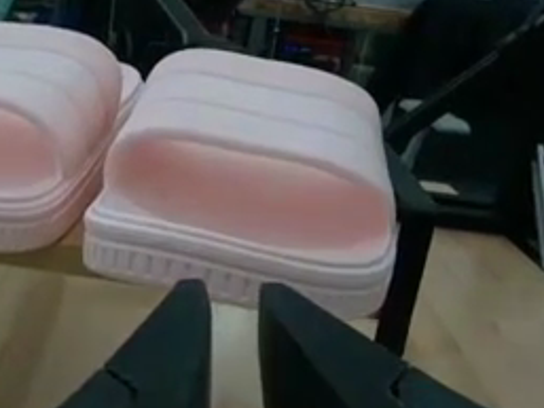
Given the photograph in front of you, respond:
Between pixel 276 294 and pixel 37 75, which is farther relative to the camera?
pixel 37 75

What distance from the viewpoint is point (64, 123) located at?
0.754 ft

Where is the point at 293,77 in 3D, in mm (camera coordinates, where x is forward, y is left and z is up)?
(272, -7, 50)

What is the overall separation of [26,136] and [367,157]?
0.114 metres

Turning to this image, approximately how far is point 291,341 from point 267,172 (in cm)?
13.2

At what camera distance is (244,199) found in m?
0.217

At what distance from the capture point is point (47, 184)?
221 millimetres

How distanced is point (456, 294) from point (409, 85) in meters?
1.799

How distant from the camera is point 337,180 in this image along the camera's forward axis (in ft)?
0.713

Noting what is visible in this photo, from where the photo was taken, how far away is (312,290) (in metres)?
0.214

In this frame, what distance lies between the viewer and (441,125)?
855mm

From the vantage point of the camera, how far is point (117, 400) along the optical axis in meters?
0.065

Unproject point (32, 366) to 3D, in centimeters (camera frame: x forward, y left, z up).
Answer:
(40.6, 14.7, -10.1)

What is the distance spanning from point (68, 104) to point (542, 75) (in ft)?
2.095

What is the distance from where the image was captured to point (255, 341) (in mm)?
488

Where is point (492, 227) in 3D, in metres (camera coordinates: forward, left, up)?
(0.825, -0.247, -0.027)

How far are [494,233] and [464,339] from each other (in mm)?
297

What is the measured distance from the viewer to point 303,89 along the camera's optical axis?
263 millimetres

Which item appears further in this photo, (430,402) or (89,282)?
(89,282)

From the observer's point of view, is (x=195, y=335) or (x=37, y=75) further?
(x=37, y=75)

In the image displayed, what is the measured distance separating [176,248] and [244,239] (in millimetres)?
22

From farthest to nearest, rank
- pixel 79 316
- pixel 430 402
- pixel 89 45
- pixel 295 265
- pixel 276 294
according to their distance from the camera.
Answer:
pixel 79 316, pixel 89 45, pixel 295 265, pixel 276 294, pixel 430 402

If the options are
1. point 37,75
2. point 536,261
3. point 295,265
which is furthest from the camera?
point 536,261
